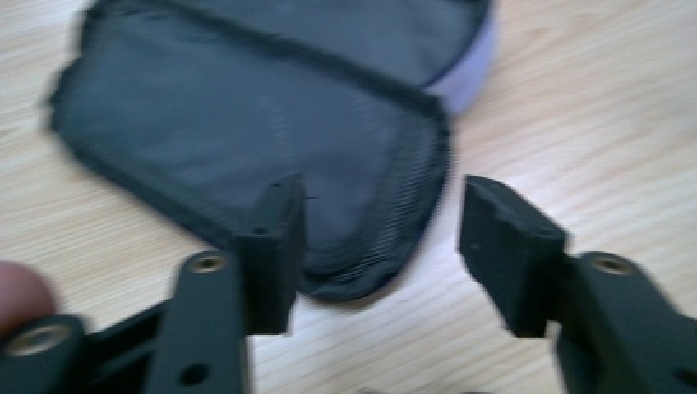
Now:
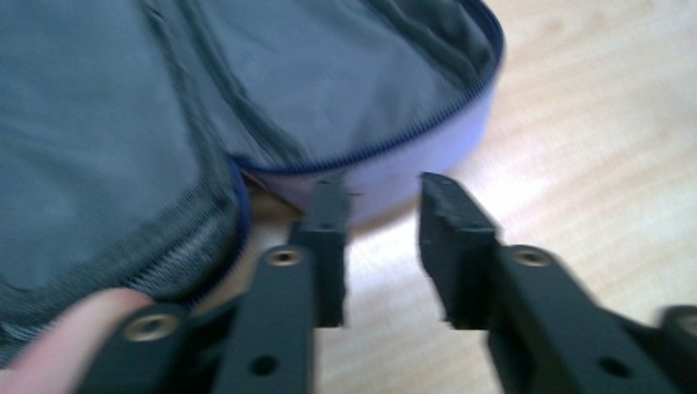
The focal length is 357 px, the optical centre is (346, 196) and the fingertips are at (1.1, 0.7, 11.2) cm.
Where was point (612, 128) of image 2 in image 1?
[601, 126]
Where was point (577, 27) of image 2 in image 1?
[563, 32]
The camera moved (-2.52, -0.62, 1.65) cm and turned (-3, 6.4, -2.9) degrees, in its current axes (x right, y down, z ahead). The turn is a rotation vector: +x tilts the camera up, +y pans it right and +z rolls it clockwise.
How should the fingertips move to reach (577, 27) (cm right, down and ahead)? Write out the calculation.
Match in image 1: (563, 32)
Lens distortion: small
Corrected for the turn = (563, 32) rotated by (3, -6.4, 2.9) degrees = (524, 29)
Disparity in x = 524 - 577 = -53 px
Pixels from centre = 524 - 346 = 178 px
Depth = (focal length * move right - pixels from centre * move ahead) / disparity = (357 * (-2.52) - 178 * 1.65) / (-53) = (-899.64 - 293.7) / (-53) = -1193.34 / (-53) = 22.5 cm
Right of the camera: about 14.7 cm
Down from the camera: about -10.8 cm
From the fingertips = (right, down, depth) - fingertips = (14.7, -10.8, 22.5) - (1.1, 0.7, 11.2) = (13.6, -11.5, 11.3) cm
Between the fingers? no
